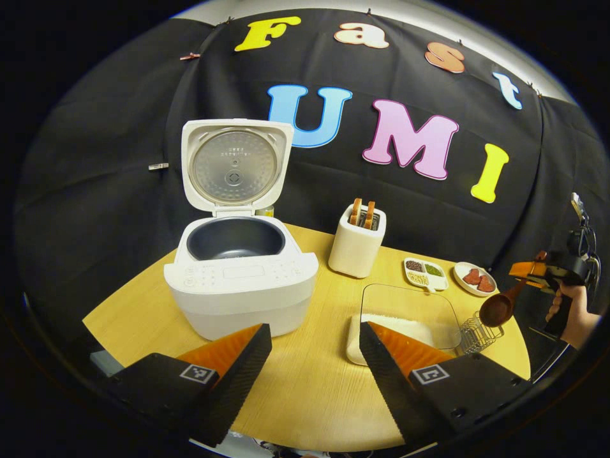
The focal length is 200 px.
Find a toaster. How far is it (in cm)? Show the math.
Pixel: (356, 241)
Edges: (336, 231), (381, 245)
Size in pixels = sqrt((381 - 336)**2 + (245 - 231)**2) = 47 px
Actual size ~ 12.4 cm
Depth = focal length * actual size / size in pixels = 200 * 12.4 / 47 = 52.8 cm
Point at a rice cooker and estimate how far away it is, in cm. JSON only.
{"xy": [238, 281], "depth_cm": 23.6}
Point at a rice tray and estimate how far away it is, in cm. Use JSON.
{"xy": [407, 306], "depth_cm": 46.9}
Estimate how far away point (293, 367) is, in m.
0.291
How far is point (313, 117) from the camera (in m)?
0.658
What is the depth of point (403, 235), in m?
0.806
